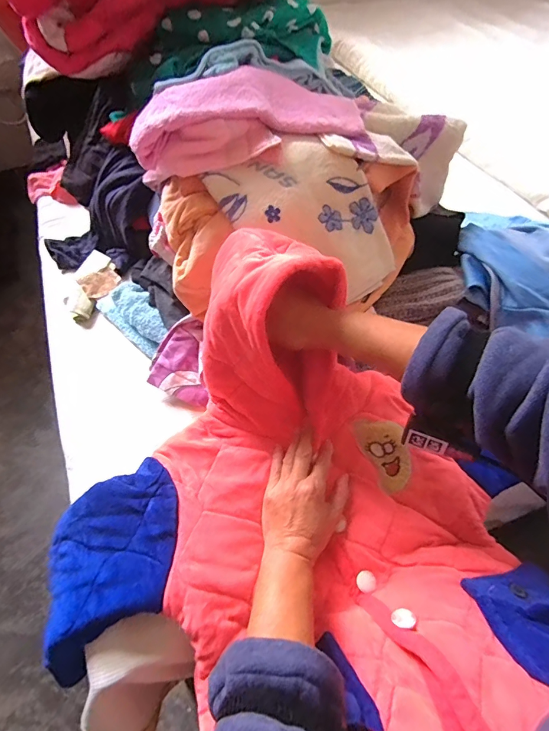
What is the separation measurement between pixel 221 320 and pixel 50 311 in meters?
0.418

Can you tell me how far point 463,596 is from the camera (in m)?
0.388

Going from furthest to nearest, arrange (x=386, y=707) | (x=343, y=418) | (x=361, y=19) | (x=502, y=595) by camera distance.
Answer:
(x=361, y=19) > (x=343, y=418) > (x=502, y=595) > (x=386, y=707)

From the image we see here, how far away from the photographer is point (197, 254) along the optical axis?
1.707 feet

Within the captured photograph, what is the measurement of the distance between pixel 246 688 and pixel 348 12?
217.8 centimetres

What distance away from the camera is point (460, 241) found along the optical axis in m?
0.633

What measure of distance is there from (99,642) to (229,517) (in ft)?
0.570

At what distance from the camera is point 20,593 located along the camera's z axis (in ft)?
2.794

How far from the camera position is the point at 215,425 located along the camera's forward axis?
51.0 cm

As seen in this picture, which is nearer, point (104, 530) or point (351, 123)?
point (104, 530)

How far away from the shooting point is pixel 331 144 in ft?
1.661

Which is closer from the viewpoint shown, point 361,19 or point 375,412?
point 375,412

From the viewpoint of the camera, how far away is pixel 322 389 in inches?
19.89

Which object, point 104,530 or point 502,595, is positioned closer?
point 502,595

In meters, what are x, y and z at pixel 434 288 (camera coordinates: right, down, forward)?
(0.227, -0.110, 0.571)

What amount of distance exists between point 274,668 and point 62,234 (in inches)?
33.27

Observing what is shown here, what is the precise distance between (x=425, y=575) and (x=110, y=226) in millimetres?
711

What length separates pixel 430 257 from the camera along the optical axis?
0.655 metres

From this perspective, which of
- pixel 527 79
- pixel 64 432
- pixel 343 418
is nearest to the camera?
pixel 343 418

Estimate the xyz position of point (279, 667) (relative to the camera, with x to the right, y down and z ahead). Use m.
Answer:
(0.004, 0.221, 0.293)

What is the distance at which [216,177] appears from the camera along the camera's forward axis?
1.679 ft

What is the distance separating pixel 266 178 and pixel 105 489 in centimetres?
42.3

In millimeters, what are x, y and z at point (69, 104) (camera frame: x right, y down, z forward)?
(-578, -737, 1129)
